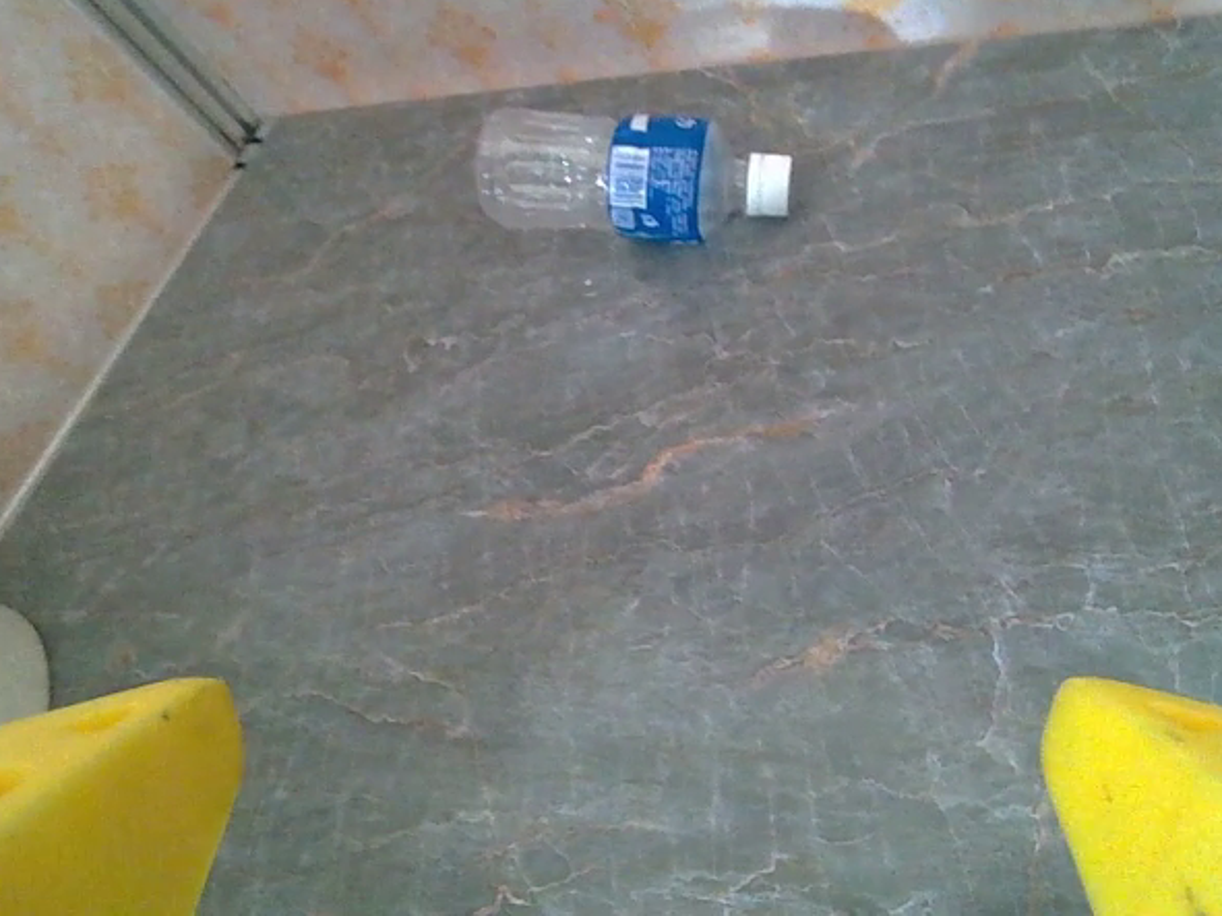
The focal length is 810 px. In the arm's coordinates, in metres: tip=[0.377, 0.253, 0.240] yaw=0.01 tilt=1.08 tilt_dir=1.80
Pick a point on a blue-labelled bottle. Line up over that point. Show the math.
Blue-labelled bottle: at (646, 176)
Where the gripper would land: (888, 861)
Error right in the picture: about -0.060 m
Error up in the picture: about 0.290 m
Picture right, in the arm's axes = (cos(yaw), sin(yaw)) = (cos(0.01), sin(0.01)) = (1.000, 0.010)
Picture up, in the arm's axes = (-sin(yaw), cos(yaw)) = (-0.010, 1.000)
Move = error right * picture right + error up * picture up = -0.060 * (1.000, 0.010) + 0.290 * (-0.010, 1.000) = (-0.063, 0.289) m
Goal = tip + move = (0.377, 0.253) + (-0.063, 0.289) = (0.314, 0.542) m
Distance to move = sqrt((-0.063)^2 + 0.289^2) = 0.296 m
Lined up already (within 0.02 m)? 0.296 >= 0.02, so no
